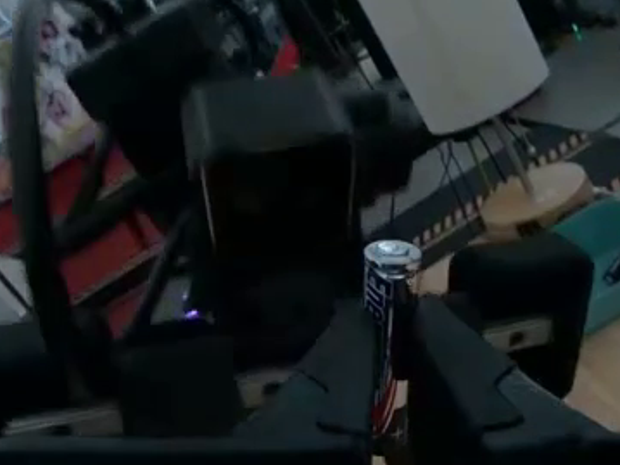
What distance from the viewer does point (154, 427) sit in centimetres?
14.1

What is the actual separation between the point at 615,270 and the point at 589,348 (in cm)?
9.8

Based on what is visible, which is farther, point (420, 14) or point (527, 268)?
point (420, 14)

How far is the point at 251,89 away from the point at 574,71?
4.00 metres

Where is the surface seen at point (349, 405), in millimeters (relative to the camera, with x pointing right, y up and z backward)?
(5, -20, -66)

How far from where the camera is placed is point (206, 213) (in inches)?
6.35

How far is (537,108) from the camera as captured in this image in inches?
136.04

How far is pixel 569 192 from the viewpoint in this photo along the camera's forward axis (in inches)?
26.32

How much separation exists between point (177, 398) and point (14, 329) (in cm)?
5.1

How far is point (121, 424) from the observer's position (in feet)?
0.52

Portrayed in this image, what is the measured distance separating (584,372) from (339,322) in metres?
0.46

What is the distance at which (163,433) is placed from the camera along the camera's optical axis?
0.14 m

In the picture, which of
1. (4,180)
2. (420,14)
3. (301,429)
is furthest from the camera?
(4,180)

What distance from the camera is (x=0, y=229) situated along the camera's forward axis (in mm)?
2408

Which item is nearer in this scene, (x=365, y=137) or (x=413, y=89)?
(x=365, y=137)

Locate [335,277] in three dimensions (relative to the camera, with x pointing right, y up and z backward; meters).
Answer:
(0.008, -0.014, -0.177)

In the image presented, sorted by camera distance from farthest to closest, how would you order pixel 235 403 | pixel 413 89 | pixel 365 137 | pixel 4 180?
pixel 4 180, pixel 413 89, pixel 365 137, pixel 235 403

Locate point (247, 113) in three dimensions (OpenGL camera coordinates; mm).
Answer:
(-17, 32, -153)

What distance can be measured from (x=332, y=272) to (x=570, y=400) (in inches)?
14.67

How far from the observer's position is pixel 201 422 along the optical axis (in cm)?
14.0

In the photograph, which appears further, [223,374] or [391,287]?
[223,374]

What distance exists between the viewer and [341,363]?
3.05 inches

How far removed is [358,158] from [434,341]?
0.287ft
